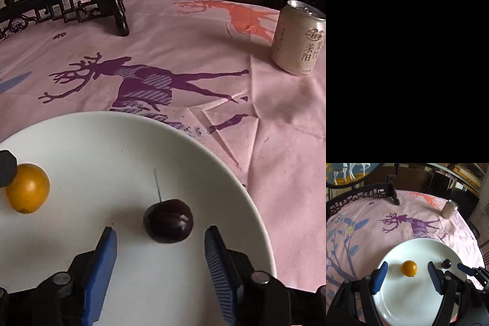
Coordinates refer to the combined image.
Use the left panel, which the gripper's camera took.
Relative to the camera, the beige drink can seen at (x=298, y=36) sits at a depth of 21.9cm.
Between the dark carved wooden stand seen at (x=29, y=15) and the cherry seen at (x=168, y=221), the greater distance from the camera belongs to the dark carved wooden stand.
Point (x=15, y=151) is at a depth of 17.7cm.
